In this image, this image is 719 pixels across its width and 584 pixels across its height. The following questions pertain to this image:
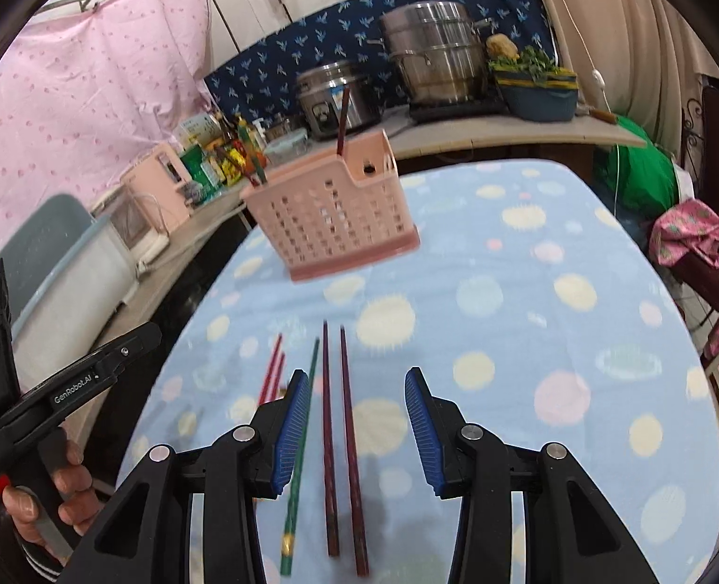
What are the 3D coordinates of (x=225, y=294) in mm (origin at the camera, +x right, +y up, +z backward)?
(-229, -3, -461)

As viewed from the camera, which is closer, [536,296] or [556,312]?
[556,312]

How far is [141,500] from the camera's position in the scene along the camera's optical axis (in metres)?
0.04

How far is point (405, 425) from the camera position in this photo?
210 mm

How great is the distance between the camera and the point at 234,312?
1.346ft

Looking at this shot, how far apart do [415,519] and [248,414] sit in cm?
19.5

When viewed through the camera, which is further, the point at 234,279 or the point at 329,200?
the point at 234,279

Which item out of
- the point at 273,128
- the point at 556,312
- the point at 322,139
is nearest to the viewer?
the point at 556,312

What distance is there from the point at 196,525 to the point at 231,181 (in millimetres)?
1007

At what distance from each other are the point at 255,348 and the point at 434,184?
0.39 m

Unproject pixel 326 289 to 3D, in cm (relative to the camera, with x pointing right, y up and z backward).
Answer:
(-4.1, 0.4, -36.7)

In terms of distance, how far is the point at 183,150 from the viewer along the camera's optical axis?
37.52 inches

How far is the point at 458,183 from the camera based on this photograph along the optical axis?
0.46 m

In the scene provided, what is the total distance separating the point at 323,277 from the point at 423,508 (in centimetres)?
29.7

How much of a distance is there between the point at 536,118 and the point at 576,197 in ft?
1.24

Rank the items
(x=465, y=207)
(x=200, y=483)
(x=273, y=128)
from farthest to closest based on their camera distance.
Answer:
(x=273, y=128) > (x=465, y=207) > (x=200, y=483)

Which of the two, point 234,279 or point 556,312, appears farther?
point 234,279

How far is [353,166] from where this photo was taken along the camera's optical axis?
1.139ft

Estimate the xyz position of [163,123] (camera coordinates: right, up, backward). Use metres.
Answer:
(-0.780, 0.689, -0.824)

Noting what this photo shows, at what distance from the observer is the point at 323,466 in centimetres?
20.4

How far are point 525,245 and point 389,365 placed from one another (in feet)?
0.69

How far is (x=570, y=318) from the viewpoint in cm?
21.4

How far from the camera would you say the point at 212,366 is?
342 millimetres
